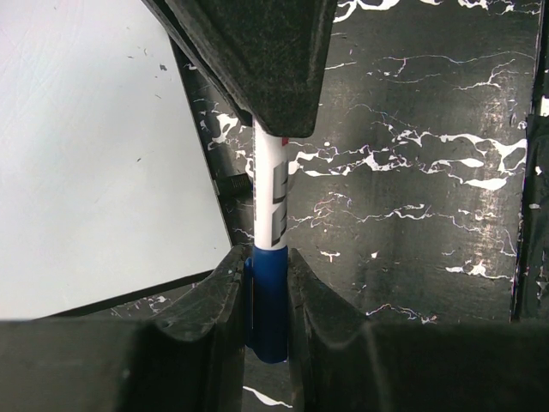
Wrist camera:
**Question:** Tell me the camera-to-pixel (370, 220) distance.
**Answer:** Looks like 29.3 cm.

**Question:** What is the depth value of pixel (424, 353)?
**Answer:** The depth is 3.1 cm.

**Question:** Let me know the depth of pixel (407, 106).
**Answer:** Maybe 29.2 cm.

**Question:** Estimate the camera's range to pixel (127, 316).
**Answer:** It's 35.0 cm away.

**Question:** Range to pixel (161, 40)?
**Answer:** About 32.5 cm from the camera.

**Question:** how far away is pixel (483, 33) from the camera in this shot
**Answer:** Estimated at 28.0 cm.

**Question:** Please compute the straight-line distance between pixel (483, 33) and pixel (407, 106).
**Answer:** Around 7.7 cm, point to point.

